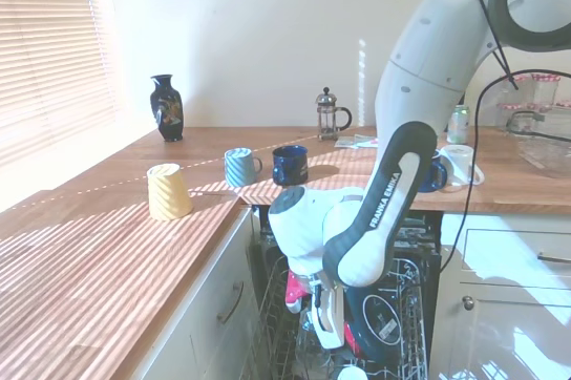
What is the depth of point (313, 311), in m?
0.685
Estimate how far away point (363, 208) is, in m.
0.553
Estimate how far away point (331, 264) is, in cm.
58.6
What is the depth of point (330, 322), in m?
0.672
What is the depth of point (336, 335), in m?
0.678
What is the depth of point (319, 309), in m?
0.667
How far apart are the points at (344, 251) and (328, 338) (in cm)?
19.9
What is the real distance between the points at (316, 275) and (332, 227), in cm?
11.6
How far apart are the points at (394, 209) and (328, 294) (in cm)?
23.1
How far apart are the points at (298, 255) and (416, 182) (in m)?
0.236
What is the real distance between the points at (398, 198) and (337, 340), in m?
0.284
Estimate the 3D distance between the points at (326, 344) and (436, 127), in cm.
39.6
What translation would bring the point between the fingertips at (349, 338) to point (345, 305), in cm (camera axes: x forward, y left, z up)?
1.3, 0.4, 6.0
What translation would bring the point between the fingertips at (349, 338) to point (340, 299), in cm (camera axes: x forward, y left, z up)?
-6.0, 2.5, 9.4
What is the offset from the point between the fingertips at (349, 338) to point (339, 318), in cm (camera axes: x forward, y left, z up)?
-10.6, 3.3, 7.5
